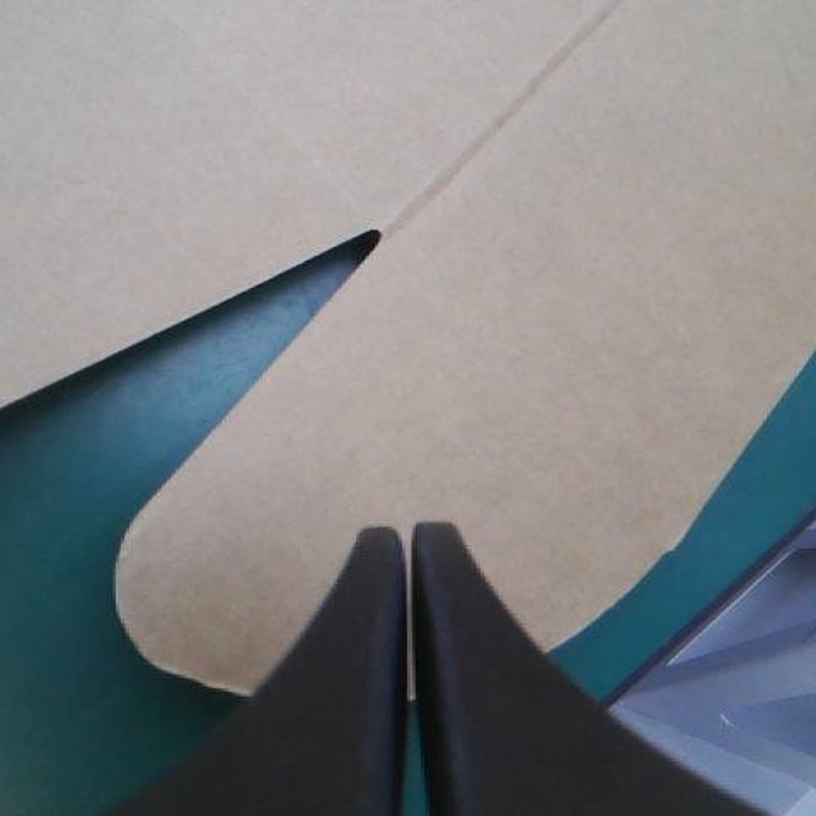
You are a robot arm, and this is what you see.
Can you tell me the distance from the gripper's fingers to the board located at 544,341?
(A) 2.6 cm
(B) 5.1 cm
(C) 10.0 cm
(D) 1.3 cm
C
